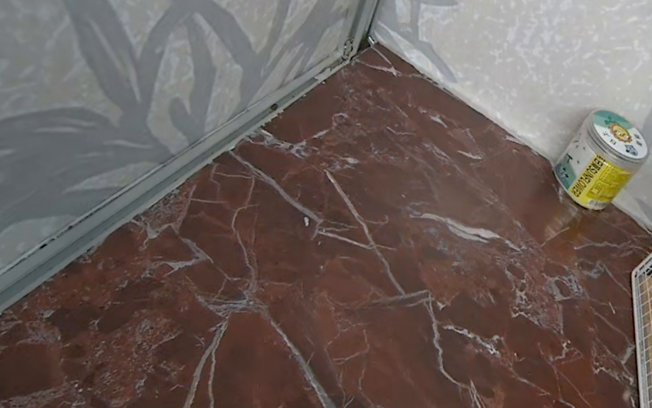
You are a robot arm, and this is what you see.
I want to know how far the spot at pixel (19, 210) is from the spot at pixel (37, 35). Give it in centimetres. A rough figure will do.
13 centimeters.
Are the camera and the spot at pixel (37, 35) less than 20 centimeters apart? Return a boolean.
False
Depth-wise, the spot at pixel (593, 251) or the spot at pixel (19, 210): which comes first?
The spot at pixel (19, 210).
